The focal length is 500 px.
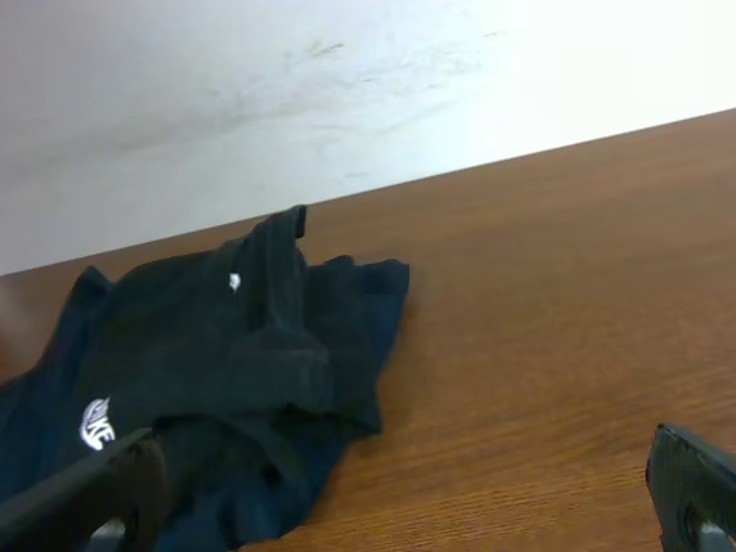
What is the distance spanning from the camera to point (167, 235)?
66.3cm

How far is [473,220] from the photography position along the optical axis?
0.502m

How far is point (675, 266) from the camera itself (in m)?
0.366

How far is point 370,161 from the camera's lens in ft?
1.994

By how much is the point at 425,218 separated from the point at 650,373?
0.287 metres

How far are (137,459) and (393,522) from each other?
0.672ft

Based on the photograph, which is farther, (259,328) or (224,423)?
(259,328)

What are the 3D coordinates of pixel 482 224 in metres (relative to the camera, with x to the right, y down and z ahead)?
(0.114, -0.051, 0.489)

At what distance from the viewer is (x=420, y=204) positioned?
556mm

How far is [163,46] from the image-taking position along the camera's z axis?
0.543 meters

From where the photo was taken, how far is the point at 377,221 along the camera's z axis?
0.550m

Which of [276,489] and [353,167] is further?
[353,167]

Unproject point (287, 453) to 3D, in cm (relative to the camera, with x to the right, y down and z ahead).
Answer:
(-3.9, 8.7, 24.8)

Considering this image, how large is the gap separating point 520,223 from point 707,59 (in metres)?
0.319

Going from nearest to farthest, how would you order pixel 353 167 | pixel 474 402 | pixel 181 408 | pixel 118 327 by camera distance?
pixel 181 408 → pixel 474 402 → pixel 118 327 → pixel 353 167

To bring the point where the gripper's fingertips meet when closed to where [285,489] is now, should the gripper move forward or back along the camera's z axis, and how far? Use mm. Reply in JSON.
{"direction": "forward", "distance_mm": 161}

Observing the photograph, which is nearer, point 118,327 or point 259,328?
point 259,328

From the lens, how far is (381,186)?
623 mm

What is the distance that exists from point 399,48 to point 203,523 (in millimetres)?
482

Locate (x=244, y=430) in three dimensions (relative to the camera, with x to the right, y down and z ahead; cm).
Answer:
(-5.8, 7.4, 24.3)

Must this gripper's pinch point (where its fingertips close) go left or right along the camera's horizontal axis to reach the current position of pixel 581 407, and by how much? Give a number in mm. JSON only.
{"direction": "right", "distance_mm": 120}

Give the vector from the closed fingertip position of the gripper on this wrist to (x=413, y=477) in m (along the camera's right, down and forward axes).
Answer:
(0.018, 0.080, 0.184)

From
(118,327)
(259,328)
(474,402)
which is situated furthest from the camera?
(118,327)

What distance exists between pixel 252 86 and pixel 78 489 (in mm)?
551

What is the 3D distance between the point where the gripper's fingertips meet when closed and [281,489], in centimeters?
18.3

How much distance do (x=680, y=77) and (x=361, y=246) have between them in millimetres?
422

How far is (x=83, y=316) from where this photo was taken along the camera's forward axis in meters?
0.395
